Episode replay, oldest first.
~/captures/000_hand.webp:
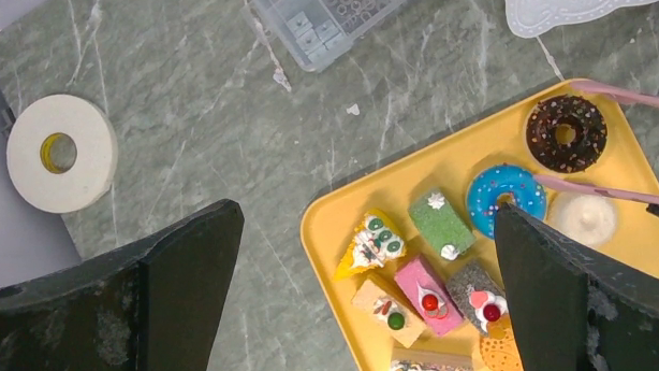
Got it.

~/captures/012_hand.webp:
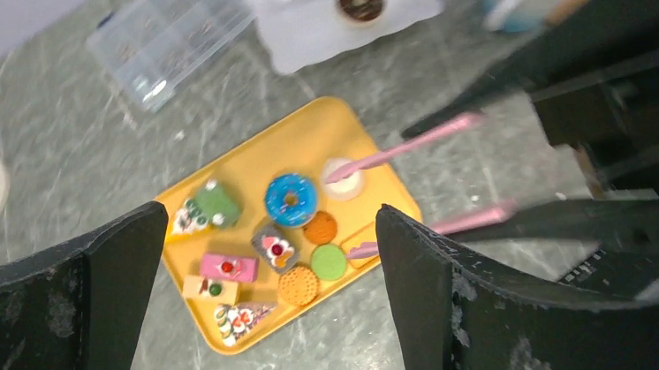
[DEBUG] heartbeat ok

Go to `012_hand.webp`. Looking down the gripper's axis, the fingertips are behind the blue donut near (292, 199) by 19.2 centimeters.
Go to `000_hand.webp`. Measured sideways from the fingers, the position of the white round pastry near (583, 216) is 17.1 centimeters right.
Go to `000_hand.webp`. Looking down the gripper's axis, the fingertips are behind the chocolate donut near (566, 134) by 18.4 centimeters.
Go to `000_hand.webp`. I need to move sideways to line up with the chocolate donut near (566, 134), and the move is 15.9 centimeters right.
